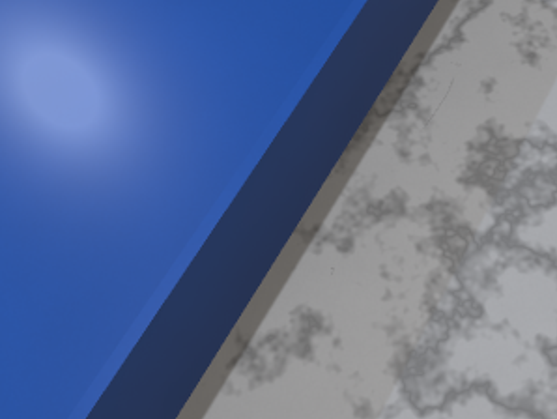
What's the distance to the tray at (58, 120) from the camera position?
179 millimetres.
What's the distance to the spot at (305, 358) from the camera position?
148 millimetres.
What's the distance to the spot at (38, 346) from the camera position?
157 millimetres.
